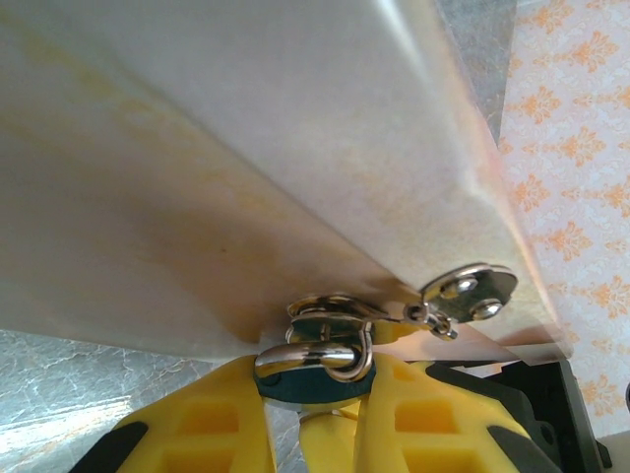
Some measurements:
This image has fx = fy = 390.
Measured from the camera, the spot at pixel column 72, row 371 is 15 cm away.
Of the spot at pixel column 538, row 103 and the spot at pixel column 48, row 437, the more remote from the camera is the spot at pixel column 538, row 103.
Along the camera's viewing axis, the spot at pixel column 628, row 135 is 54 cm out.
